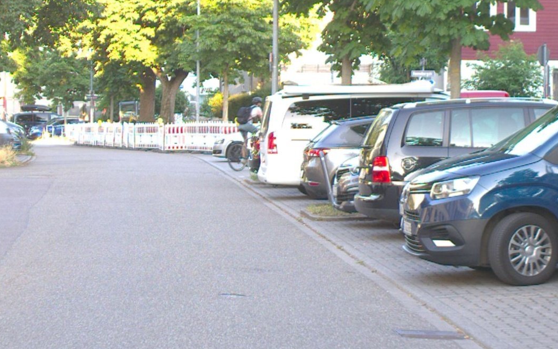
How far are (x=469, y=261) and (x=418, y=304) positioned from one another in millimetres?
608

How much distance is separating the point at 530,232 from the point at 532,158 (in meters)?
0.71

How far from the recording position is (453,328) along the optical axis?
13.8m

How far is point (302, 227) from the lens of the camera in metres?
25.1

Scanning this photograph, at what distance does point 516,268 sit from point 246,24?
2128 inches

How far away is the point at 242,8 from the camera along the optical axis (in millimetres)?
69750

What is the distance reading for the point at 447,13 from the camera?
25.6 meters

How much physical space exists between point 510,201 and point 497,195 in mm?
123

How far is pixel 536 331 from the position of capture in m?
13.4

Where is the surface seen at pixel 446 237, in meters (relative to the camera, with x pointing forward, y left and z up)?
(16.09, -1.48, -0.56)

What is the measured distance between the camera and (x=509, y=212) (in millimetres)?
15853

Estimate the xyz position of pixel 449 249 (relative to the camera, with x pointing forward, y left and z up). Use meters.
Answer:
(15.71, -1.46, -0.64)

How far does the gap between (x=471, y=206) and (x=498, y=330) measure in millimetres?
2563

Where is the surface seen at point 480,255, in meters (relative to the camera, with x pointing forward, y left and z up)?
(15.86, -1.75, -0.70)

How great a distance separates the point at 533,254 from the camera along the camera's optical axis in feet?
51.9

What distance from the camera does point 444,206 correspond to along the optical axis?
16.2 meters

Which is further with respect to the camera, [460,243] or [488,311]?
[460,243]

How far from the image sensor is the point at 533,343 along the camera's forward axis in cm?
1274

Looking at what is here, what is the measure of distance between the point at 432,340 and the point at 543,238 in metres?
3.22
